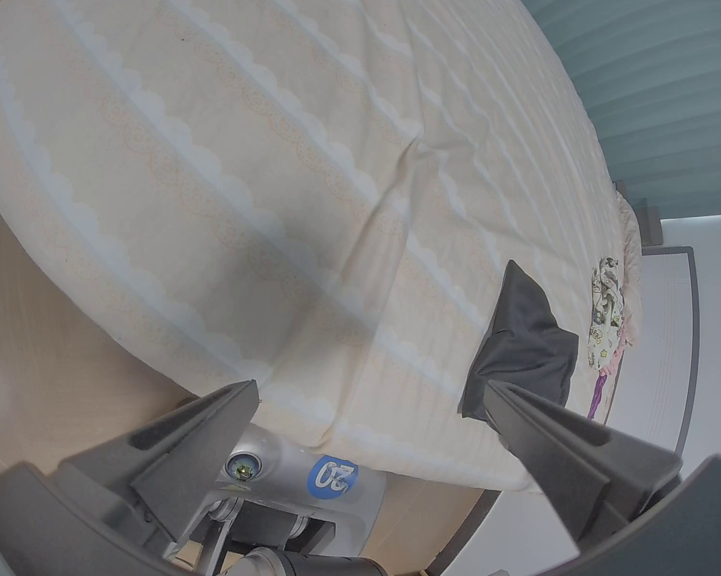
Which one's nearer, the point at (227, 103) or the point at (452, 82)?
point at (227, 103)

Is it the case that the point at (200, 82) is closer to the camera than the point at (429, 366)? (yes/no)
yes

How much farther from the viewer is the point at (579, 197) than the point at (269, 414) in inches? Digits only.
12.3

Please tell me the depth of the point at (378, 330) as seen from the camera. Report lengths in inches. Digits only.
7.6

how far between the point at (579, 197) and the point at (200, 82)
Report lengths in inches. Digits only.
30.0

